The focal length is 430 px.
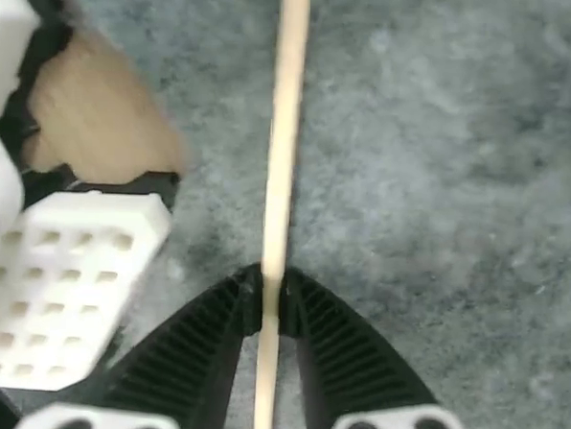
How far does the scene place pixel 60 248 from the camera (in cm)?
10.8

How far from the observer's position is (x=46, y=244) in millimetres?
107

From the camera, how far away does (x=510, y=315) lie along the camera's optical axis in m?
0.130

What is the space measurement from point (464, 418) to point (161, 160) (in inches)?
4.98

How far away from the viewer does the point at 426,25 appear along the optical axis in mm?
103

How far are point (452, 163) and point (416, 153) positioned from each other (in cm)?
1.0

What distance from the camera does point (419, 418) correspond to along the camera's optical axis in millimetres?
76

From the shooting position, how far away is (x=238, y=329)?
108 millimetres

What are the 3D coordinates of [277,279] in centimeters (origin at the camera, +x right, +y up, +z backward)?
(-0.2, -1.9, -12.4)

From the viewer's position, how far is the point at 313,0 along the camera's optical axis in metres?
0.103

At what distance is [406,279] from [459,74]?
5.8 cm

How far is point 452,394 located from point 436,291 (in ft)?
0.129

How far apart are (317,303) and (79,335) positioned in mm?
65

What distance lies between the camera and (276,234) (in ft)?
0.396

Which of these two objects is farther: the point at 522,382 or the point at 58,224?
the point at 522,382

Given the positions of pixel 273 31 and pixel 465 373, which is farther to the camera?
pixel 465 373

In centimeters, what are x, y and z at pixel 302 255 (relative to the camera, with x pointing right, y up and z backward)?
(0.5, -1.2, -12.8)

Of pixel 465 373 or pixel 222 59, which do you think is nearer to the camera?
pixel 222 59

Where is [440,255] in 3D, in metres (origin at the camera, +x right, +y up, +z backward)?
(0.044, -0.012, -0.125)

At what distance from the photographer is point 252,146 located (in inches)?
4.57

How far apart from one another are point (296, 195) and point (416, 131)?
3.6 centimetres
